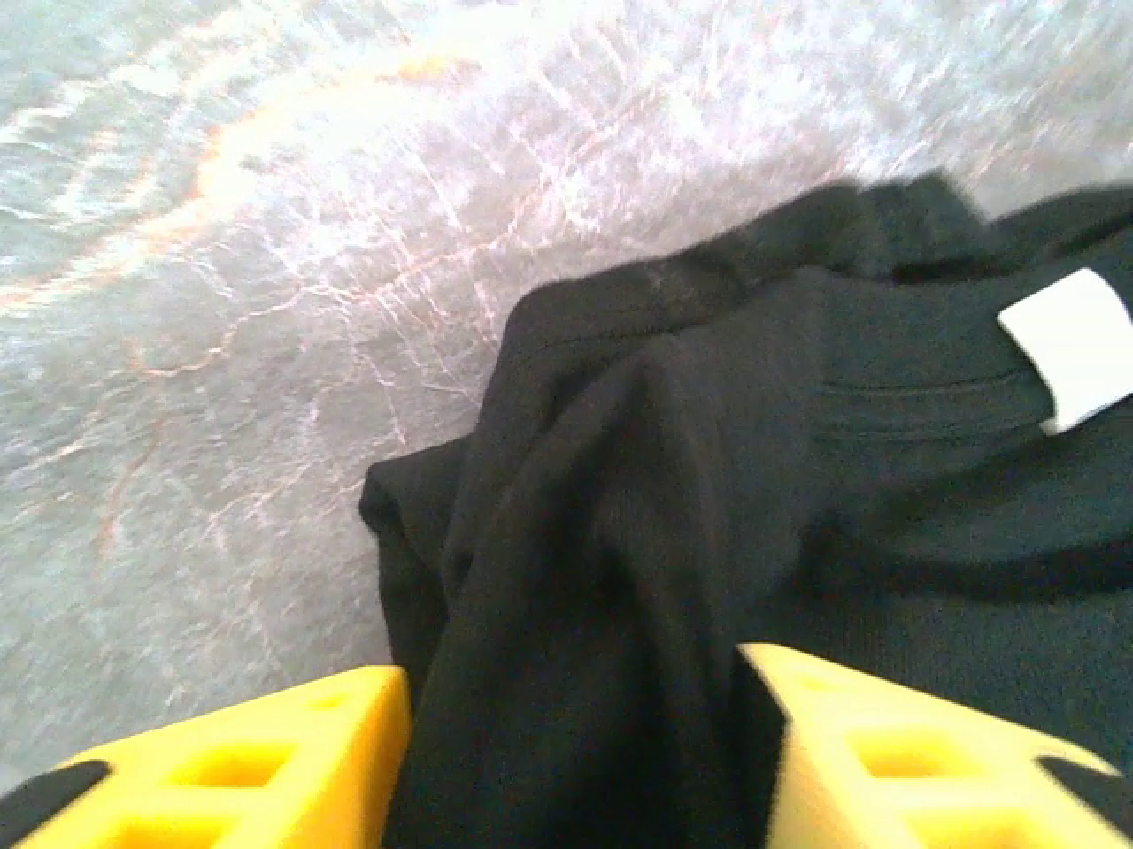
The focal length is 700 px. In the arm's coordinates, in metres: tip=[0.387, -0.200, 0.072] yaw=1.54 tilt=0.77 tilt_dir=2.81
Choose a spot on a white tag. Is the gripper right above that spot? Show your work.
White tag: at (1094, 381)
Going straight down, the gripper lands at: (566, 683)
Gap right in the picture ≈ 0.131 m
Gap up in the picture ≈ 0.061 m
Picture right, in the arm's axes = (cos(yaw), sin(yaw)) = (cos(1.54), sin(1.54)) = (0.031, 1.000)
Picture up, in the arm's axes = (-sin(yaw), cos(yaw)) = (-1.000, 0.031)
Move = gap right × picture right + gap up × picture up = 0.131 × (0.031, 1.000) + 0.061 × (-1.000, 0.031) = (-0.057, 0.133) m
Target = tip + move = (0.387, -0.200) + (-0.057, 0.133) = (0.330, -0.067) m
Length of the move = √((-0.057)² + 0.133²) = 0.145 m
Lined up (within 0.02 m)? 0.145 ≥ 0.02, so no
